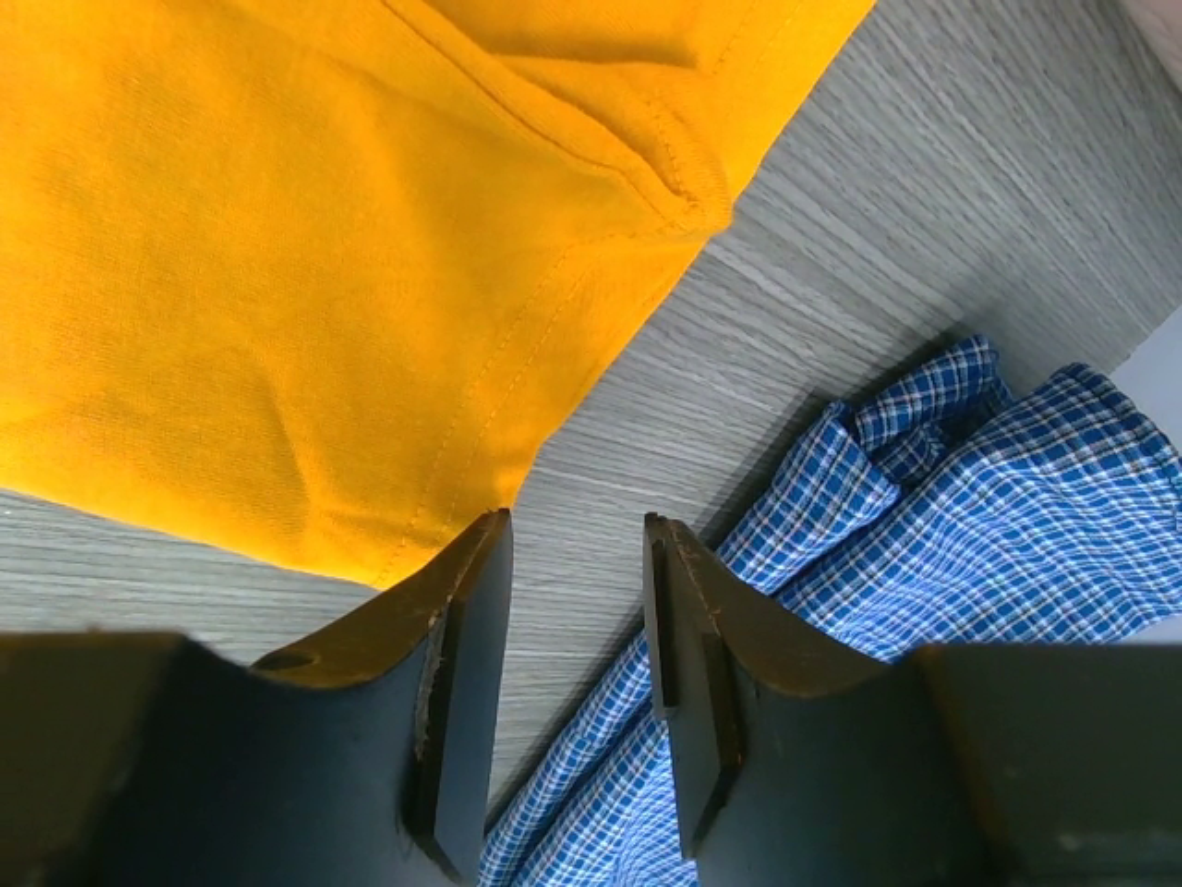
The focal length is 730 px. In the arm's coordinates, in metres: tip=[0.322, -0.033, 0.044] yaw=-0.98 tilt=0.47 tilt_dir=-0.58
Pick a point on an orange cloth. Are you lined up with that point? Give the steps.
Orange cloth: pixel (329, 248)
Spot straight below the gripper: (536, 459)
Error right in the picture ≈ -0.033 m
Error up in the picture ≈ 0.057 m
Picture right, in the arm's axes = (cos(yaw), sin(yaw)) = (cos(-0.98), sin(-0.98)) = (0.557, -0.830)
Picture up, in the arm's axes = (-sin(yaw), cos(yaw)) = (0.830, 0.557)
Move = error right * picture right + error up * picture up = -0.033 * (0.557, -0.830) + 0.057 * (0.830, 0.557) = (0.029, 0.059) m
Goal = tip + move = (0.322, -0.033) + (0.029, 0.059) = (0.351, 0.026) m
Distance to move = sqrt(0.029^2 + 0.059^2) = 0.066 m
Lined up (within 0.02 m)? 0.066 >= 0.02, so no
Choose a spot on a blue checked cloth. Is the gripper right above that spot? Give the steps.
Blue checked cloth: pixel (950, 509)
Spot straight below the gripper: (536, 459)
Error right in the picture ≈ 0.106 m
Error up in the picture ≈ -0.029 m
Picture right, in the arm's axes = (cos(yaw), sin(yaw)) = (cos(-0.98), sin(-0.98)) = (0.557, -0.830)
Picture up, in the arm's axes = (-sin(yaw), cos(yaw)) = (0.830, 0.557)
Move = error right * picture right + error up * picture up = 0.106 * (0.557, -0.830) + (-0.029) * (0.830, 0.557) = (0.035, -0.104) m
Goal = tip + move = (0.322, -0.033) + (0.035, -0.104) = (0.357, -0.137) m
Distance to move = sqrt(0.035^2 + (-0.104)^2) = 0.110 m
Lined up (within 0.02 m)? 0.110 >= 0.02, so no
